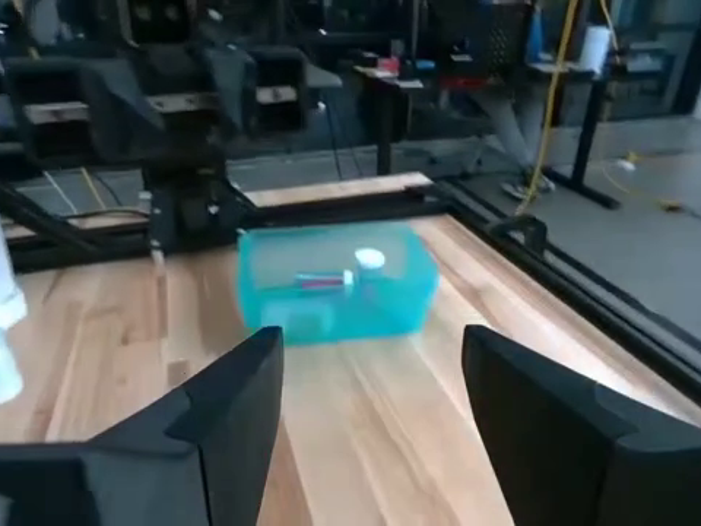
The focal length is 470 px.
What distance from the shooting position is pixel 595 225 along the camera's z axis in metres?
2.669

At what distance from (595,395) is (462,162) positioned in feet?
12.107

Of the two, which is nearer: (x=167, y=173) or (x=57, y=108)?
(x=57, y=108)

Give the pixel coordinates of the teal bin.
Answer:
[333, 285]

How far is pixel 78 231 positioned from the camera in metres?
0.557

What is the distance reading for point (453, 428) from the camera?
0.353 meters

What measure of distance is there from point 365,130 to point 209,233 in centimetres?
305.6

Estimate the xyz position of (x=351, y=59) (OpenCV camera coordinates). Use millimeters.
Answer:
(2, -1440, 3325)

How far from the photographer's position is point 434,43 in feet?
7.178

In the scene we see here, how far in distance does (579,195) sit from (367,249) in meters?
2.981

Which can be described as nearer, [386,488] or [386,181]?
[386,488]

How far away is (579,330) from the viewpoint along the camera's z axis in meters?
0.457

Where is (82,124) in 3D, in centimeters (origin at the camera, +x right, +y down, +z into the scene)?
(-15.2, -7.8, 26.1)

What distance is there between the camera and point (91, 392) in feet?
1.235

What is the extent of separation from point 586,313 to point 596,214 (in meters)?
2.656

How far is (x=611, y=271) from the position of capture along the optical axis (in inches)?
87.89

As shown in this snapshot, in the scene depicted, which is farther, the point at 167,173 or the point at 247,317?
the point at 167,173

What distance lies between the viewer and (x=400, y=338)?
44.6 centimetres
